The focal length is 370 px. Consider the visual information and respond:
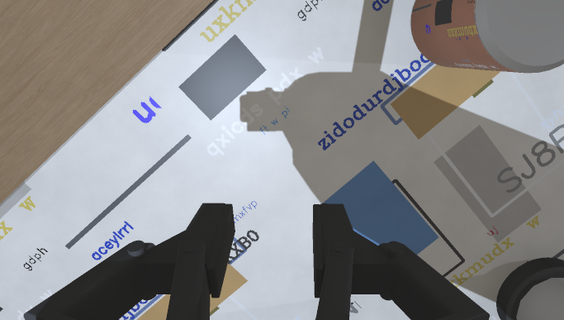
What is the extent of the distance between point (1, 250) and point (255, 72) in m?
0.270

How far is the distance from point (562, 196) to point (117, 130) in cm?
40.4

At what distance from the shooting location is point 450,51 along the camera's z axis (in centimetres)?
24.2

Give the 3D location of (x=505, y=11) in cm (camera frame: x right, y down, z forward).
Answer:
(11.8, -7.9, 18.8)

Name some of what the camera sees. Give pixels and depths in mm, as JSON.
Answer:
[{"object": "can", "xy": [510, 12], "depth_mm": 188}]

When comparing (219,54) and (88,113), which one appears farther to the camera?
(88,113)

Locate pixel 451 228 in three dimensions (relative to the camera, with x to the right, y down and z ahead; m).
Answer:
(0.160, 0.065, 0.343)

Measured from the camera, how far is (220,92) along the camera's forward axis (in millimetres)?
308

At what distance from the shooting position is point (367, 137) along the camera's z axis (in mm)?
319

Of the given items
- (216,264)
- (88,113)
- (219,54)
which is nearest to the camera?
(216,264)

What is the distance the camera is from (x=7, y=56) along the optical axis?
952 mm

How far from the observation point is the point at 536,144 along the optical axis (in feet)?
1.054

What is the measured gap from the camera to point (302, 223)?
0.340 meters

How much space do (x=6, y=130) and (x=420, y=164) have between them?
1.066m

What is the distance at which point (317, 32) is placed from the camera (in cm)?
29.5

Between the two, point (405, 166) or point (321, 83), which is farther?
point (405, 166)

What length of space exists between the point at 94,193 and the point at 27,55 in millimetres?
820

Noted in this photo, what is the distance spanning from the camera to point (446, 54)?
0.829 ft
